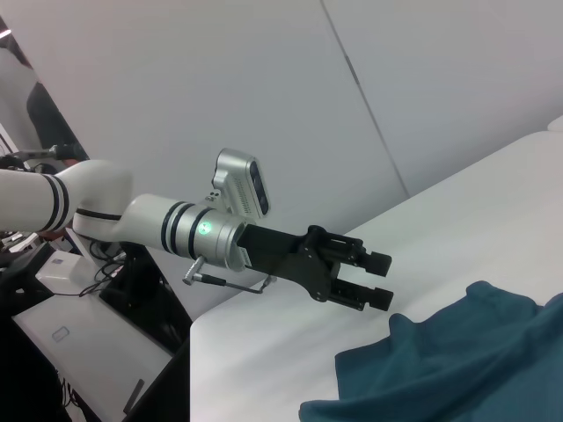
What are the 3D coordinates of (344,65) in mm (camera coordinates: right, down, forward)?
(93, -238, 856)

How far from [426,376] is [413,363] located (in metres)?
0.053

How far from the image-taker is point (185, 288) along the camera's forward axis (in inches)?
34.59

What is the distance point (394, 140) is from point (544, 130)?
0.857ft

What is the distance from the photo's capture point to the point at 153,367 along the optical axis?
2245 millimetres

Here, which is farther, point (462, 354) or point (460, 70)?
point (460, 70)

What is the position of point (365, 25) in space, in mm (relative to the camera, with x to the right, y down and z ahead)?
(124, -297, 843)

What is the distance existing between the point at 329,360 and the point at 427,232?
0.250 m

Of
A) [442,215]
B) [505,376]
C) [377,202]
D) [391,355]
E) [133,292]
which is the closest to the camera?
[505,376]

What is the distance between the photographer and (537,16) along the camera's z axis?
878 millimetres

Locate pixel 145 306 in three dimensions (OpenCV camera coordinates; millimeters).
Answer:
(-567, 373, 2159)

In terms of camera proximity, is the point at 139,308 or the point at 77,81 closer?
the point at 77,81

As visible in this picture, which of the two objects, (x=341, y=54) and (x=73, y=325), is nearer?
(x=341, y=54)

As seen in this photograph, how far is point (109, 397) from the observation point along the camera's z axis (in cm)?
224.2

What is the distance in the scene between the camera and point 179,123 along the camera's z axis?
83.5 centimetres

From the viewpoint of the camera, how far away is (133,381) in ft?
7.354

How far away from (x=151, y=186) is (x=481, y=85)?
57.1 centimetres

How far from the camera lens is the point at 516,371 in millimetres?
382

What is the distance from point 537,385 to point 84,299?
6.603ft

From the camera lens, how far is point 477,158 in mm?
938

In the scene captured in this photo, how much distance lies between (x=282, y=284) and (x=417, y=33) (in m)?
0.454

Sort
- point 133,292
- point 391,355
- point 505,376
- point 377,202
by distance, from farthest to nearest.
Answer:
point 133,292 → point 377,202 → point 391,355 → point 505,376

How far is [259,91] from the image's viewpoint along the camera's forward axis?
0.845 m
